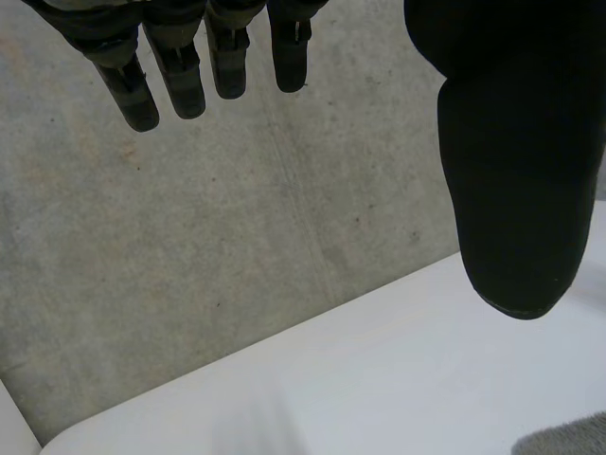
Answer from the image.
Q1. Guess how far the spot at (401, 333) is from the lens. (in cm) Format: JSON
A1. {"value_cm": 61.3}

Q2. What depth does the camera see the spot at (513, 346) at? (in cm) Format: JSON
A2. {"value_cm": 53.0}

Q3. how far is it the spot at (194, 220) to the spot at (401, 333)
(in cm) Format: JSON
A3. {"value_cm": 40.3}

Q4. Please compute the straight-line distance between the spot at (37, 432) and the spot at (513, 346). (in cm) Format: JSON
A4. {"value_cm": 77.8}

